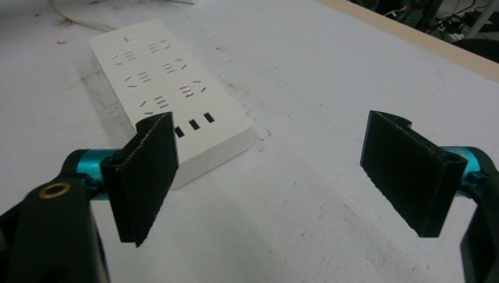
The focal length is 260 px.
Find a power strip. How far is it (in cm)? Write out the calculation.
Pixel: (161, 81)
Edge pixels: (129, 118), (205, 70)
Apparent span = sqrt((205 - 129)**2 + (118 - 70)**2) = 90 px
Real span ~ 8.5 cm
Distance = focal length * real span / apparent span = 260 * 8.5 / 90 = 24.6 cm
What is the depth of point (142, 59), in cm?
26.6
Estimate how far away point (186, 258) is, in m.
0.18
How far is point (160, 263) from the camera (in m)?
0.17
